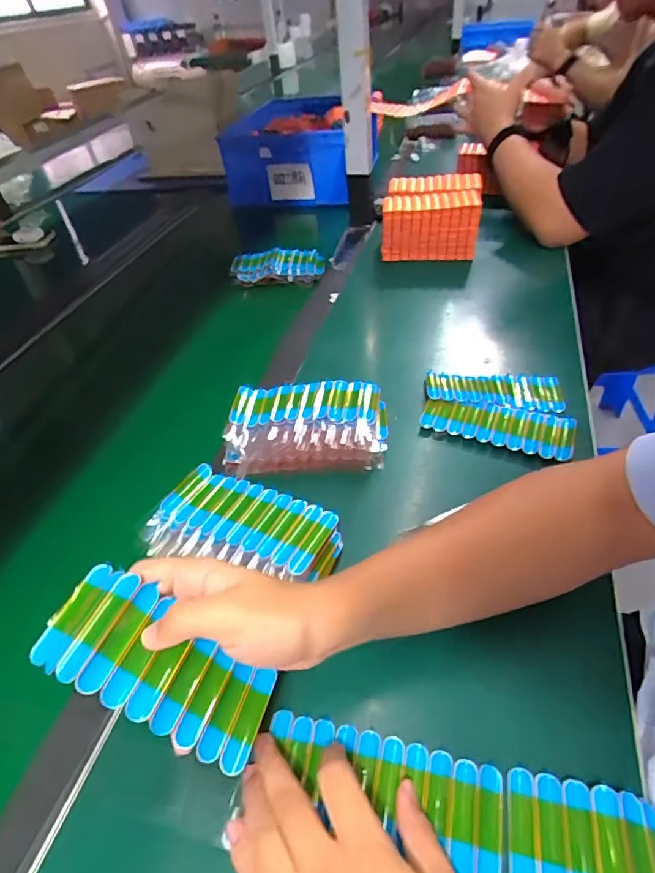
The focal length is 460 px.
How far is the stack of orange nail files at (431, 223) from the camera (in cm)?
82.2
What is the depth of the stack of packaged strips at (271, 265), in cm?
80.1
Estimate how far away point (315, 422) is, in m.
0.47
